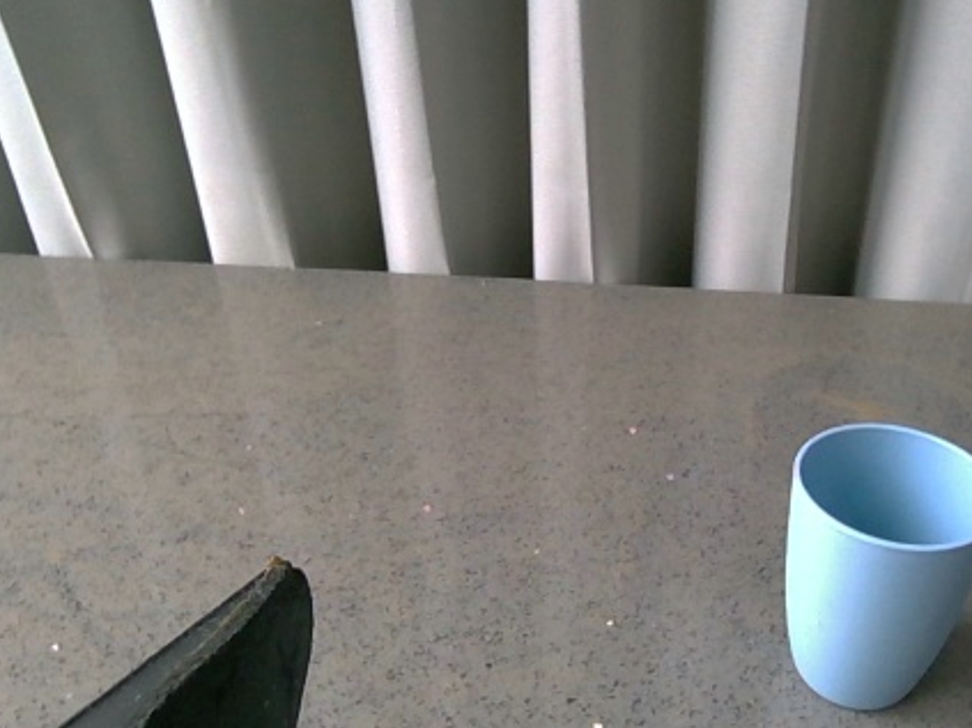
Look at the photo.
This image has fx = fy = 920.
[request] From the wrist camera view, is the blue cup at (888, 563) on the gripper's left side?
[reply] no
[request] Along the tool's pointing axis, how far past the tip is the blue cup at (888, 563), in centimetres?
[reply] 17.4cm
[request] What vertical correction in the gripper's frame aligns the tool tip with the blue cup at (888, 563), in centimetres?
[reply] 14.2cm down
